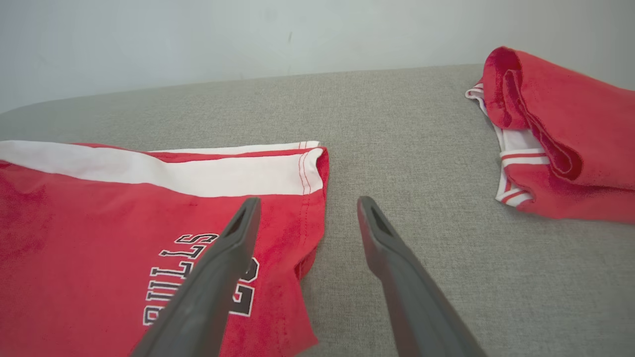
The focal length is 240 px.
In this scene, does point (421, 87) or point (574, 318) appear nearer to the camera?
point (574, 318)

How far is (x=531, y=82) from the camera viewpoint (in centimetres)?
21.2

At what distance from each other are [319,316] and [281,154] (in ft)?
0.44

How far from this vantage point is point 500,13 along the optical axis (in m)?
0.38

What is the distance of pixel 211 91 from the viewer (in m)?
0.36

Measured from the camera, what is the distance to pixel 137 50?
0.47 meters

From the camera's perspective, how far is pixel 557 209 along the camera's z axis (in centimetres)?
17.2

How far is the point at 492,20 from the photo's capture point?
0.39 metres

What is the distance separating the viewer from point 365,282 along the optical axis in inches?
6.24

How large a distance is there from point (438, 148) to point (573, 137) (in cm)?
9.8

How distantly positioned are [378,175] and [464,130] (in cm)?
10.3

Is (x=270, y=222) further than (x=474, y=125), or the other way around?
(x=474, y=125)

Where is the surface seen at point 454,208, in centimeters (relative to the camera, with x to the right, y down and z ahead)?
(10.5, 0.8, 18.3)

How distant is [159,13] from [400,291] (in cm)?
58.3

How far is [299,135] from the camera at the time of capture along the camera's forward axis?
0.843ft

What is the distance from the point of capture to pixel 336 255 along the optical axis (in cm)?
17.3

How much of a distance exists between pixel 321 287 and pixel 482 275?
0.10 m

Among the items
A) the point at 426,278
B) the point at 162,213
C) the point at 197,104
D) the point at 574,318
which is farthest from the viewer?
the point at 197,104

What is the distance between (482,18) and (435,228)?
0.43 metres

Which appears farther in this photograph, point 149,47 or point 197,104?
point 149,47

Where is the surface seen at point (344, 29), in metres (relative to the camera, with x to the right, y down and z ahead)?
(0.049, -0.296, 0.421)

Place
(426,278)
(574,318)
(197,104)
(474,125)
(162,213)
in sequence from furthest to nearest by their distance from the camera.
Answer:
1. (197,104)
2. (474,125)
3. (162,213)
4. (574,318)
5. (426,278)

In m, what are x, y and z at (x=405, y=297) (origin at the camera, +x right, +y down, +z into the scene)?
(0.026, 0.029, 0.070)
